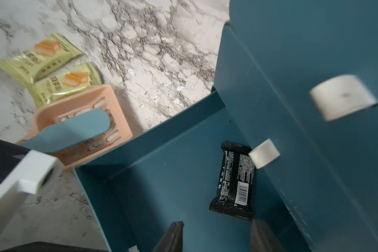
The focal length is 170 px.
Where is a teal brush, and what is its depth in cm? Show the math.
Position in the image: (73, 129)
Edges: (61, 122), (70, 147)
Span in the image = sqrt((70 - 61)**2 + (147 - 122)**2) = 27 px
Physical span ~ 3.3 cm
Distance from the camera = focal length * physical span / span in the image = 170 * 3.3 / 27 = 20.8 cm
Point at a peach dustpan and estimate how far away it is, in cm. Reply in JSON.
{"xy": [73, 105], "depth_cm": 23.0}
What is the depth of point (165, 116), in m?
0.256
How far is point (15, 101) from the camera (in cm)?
23.3
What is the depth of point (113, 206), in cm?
18.8
